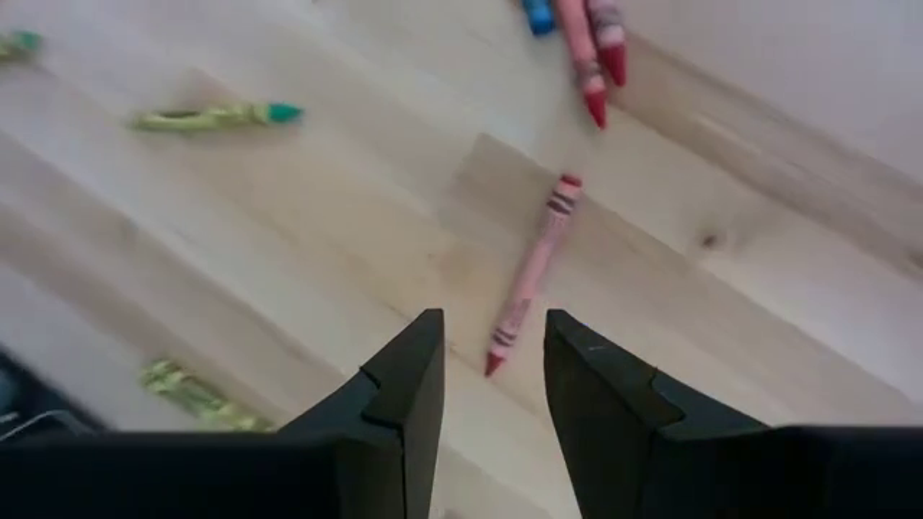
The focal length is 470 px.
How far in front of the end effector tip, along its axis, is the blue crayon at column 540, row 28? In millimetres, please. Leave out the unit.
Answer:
84
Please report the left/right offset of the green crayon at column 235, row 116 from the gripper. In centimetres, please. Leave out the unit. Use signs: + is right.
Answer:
-10.9
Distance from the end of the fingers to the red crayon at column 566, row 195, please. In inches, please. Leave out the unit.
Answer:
3.3
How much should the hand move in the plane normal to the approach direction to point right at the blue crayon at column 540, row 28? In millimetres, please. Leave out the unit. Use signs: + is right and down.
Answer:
[18, -73]
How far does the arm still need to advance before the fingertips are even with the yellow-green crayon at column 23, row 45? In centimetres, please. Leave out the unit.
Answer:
15.5
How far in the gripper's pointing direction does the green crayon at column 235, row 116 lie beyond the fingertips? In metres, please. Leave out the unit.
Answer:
0.118
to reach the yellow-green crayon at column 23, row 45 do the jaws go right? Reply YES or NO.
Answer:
NO
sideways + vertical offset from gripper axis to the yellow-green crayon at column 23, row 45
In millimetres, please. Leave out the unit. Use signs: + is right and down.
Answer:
[-225, -72]
